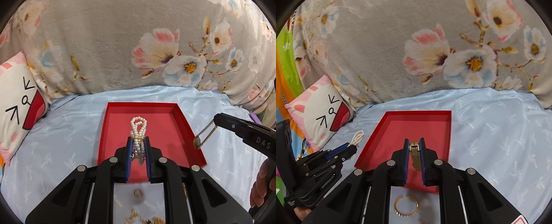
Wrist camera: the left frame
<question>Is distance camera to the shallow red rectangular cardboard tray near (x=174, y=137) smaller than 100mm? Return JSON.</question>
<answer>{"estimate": false}</answer>
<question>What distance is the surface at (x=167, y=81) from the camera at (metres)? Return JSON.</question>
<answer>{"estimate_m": 0.464}</answer>
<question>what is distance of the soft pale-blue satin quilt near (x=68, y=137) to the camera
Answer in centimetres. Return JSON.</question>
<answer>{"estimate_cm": 26.8}</answer>
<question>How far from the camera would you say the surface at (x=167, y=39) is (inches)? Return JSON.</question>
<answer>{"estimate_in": 12.1}</answer>
